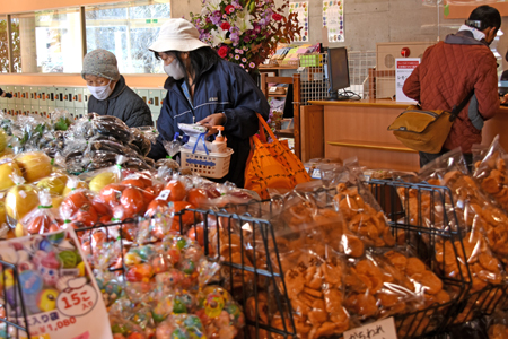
Give me the width of the person at counter near (206, 94), please.
1. 0.65 metres 2. 1.35 metres
1

Could you tell me the width of the man in dark red jacket near (461, 79)?
1. 0.14 metres 2. 0.51 metres 3. 0.26 metres
2

Does the gray knit cap near (101, 64) measure wider than 0.5 metres across?
1. Yes 2. No
2

Looking at the picture, what's the actual width of the yellow fruit near (34, 165)?
1. 0.20 metres 2. 0.12 metres 3. 0.35 metres
2

How far is the person at counter near (206, 94) away from the gray knit cap near (101, 64)?
1. 0.77 metres 2. 1.49 metres 3. 2.87 metres 4. 0.40 metres
1

Which is nearer to the camera, would you say: the yellow fruit near (34, 165) or the plastic bag of crackers near (360, 215)?
1. the plastic bag of crackers 2. the yellow fruit
1

